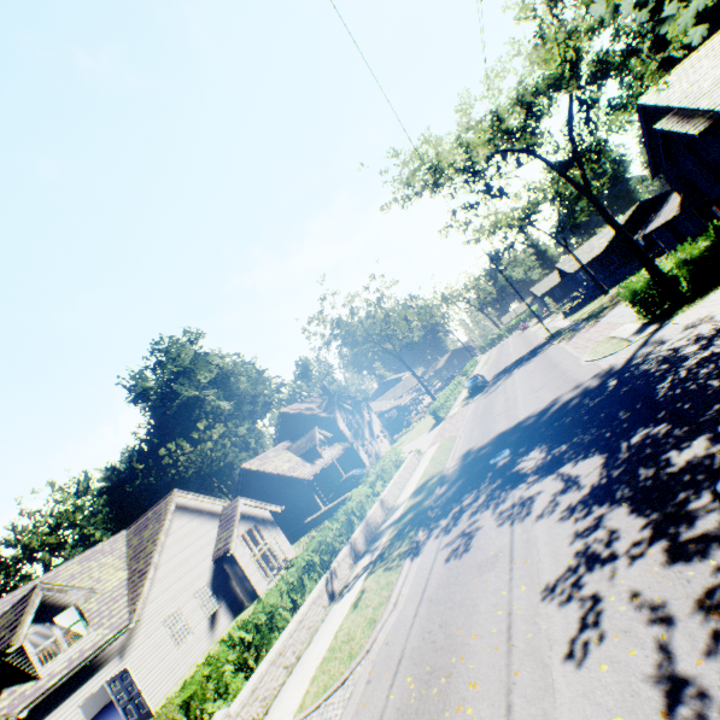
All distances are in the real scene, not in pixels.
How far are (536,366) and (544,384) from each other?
8967mm

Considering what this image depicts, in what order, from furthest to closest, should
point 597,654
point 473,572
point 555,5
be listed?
point 555,5, point 473,572, point 597,654

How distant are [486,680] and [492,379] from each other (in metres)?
39.7

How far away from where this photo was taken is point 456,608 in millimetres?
8546

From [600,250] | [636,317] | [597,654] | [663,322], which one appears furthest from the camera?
[600,250]

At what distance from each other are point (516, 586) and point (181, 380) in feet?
202

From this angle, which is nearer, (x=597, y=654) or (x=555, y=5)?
(x=597, y=654)

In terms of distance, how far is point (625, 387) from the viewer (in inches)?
561

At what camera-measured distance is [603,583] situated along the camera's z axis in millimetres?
6531

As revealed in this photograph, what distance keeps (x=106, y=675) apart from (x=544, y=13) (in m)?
35.5

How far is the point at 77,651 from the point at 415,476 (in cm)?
1746

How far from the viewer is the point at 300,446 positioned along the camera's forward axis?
38.0 m

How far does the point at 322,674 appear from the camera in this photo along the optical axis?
9.44m

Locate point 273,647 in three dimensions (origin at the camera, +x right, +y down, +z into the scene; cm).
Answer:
(-254, 840, 1101)

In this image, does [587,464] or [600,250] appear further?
[600,250]

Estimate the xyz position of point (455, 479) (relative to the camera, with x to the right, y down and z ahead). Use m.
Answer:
(4.40, 5.57, 17.76)

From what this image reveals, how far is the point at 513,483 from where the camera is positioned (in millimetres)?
12962

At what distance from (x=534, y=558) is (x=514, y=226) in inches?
1876

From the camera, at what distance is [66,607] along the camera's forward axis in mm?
15939

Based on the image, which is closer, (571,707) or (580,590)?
(571,707)

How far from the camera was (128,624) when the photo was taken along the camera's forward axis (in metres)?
16.8

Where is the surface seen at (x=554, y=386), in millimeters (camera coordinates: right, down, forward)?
(10796, 1537, 21543)

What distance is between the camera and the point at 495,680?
20.0 feet
